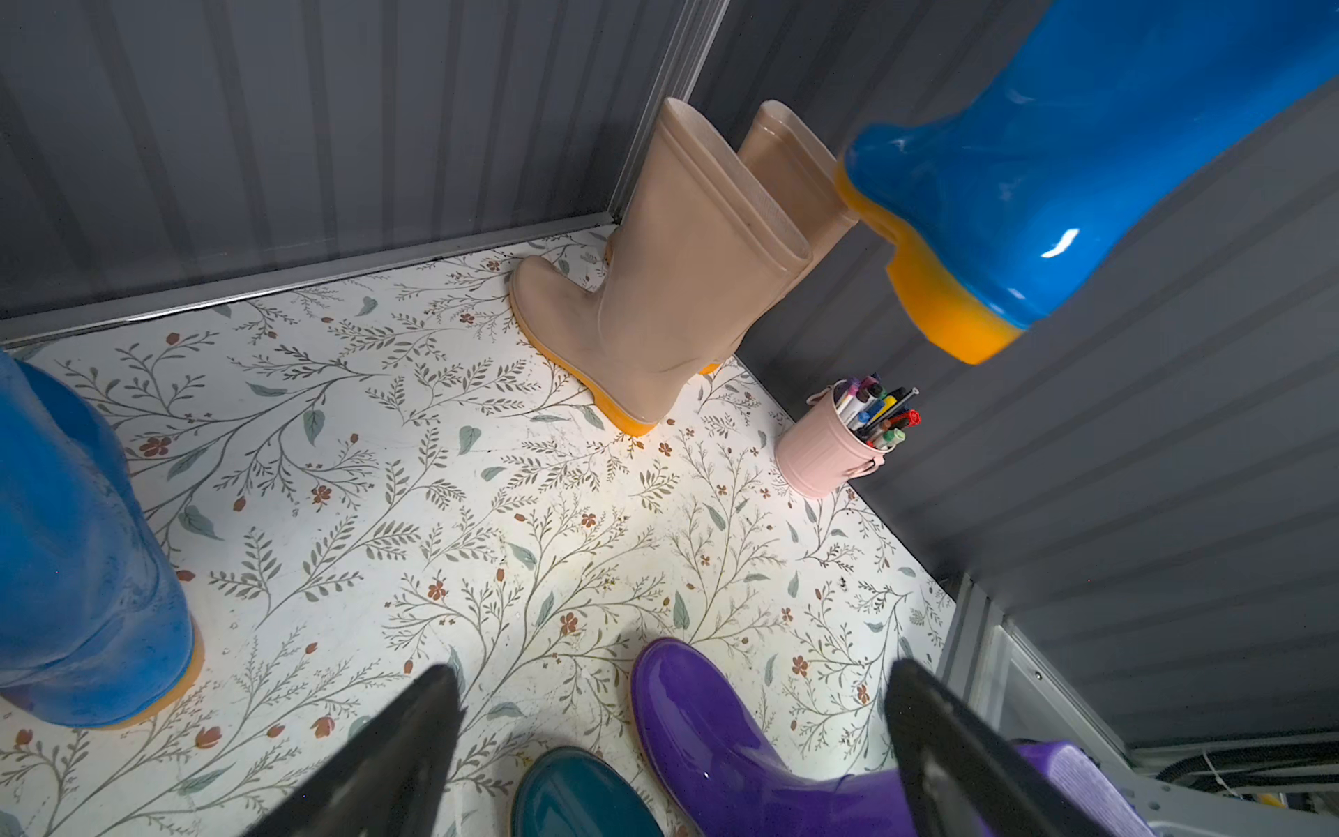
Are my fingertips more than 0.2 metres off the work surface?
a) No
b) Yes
b
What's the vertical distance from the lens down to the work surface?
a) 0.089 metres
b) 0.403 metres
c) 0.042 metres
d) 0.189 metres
b
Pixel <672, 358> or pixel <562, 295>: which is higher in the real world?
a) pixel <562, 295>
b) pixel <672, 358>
b
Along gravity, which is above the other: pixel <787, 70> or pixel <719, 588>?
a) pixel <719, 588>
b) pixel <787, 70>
b
